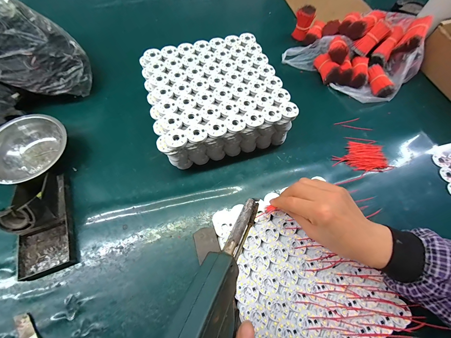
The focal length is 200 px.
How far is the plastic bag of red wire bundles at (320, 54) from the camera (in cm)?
47.8
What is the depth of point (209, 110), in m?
0.34
